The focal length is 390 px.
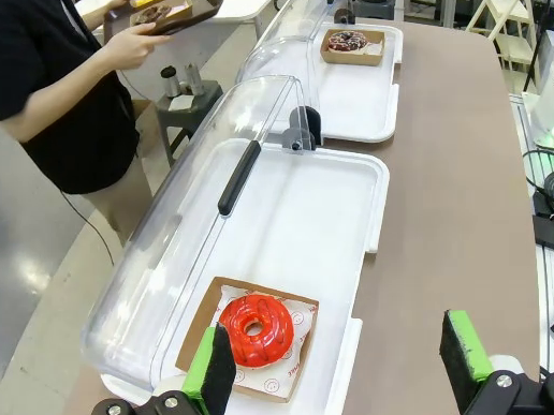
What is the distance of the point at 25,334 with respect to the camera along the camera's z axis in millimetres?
1455

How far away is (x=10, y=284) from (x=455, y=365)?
2118 millimetres

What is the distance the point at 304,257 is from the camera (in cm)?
53.3

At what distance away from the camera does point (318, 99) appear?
0.74 m

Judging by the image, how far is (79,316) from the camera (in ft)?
4.89

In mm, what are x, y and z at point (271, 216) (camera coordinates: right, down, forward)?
(-9, 13, 584)

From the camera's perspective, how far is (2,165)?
2.27m

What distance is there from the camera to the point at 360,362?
0.44 metres

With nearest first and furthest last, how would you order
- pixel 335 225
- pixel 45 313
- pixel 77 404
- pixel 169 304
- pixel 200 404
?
pixel 200 404
pixel 169 304
pixel 77 404
pixel 335 225
pixel 45 313

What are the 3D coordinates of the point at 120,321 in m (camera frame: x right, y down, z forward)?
(-0.143, 0.103, 0.327)

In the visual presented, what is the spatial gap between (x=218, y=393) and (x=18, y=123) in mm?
634

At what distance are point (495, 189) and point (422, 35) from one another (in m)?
0.54

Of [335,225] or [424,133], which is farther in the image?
[424,133]

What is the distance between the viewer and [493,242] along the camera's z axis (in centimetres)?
51.1

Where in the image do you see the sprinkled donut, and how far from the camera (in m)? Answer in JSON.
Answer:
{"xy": [349, 43], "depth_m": 0.823}

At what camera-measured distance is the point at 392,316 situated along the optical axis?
0.47 meters

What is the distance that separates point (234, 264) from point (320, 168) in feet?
0.70

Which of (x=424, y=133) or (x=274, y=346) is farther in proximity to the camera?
(x=424, y=133)

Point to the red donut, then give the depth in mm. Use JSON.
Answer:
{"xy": [256, 328], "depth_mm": 457}
